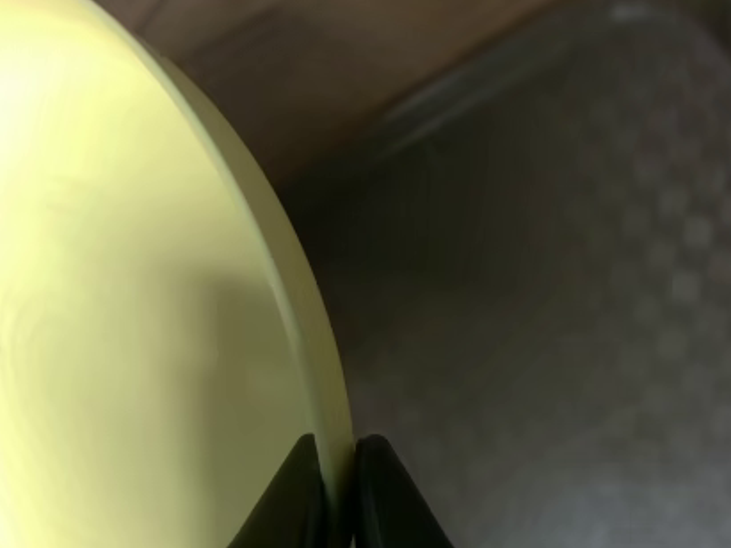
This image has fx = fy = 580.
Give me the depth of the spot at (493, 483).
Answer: 26.1 centimetres
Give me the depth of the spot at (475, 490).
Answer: 26.3 centimetres
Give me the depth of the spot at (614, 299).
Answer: 26.3 centimetres
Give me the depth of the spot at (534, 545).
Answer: 25.2 centimetres
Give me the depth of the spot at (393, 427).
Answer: 27.7 centimetres
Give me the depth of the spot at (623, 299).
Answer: 26.2 centimetres
